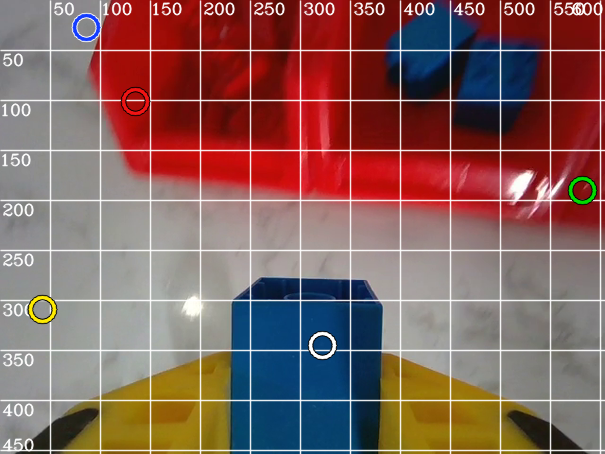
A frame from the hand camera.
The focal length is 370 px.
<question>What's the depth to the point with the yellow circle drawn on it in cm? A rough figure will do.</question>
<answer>It's roughly 26 cm from the lens.</answer>
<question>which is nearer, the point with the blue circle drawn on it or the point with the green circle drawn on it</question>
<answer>Pretty sure it's the point with the green circle drawn on it.</answer>
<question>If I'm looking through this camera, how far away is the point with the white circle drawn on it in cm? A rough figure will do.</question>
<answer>Close to 8 cm.</answer>
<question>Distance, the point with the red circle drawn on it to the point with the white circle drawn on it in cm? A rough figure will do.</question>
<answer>That's roughly 20 cm.</answer>
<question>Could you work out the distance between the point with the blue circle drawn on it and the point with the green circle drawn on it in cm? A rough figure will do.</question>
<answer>That's roughly 38 cm.</answer>
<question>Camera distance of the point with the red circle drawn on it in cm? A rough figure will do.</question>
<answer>22 cm or so.</answer>
